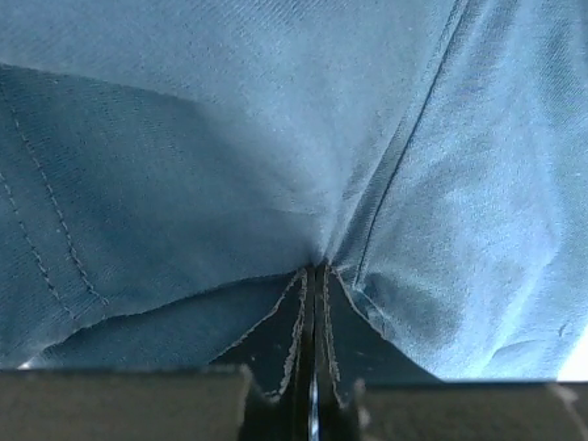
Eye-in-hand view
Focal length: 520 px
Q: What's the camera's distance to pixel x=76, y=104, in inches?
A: 4.1 inches.
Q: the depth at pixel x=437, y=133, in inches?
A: About 5.4 inches from the camera.
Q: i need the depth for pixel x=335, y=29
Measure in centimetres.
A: It's roughly 11.0 centimetres from the lens.
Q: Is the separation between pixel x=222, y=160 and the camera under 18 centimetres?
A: yes
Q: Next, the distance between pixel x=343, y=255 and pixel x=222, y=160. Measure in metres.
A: 0.048 metres
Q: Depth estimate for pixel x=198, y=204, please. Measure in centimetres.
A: Around 12.3 centimetres.
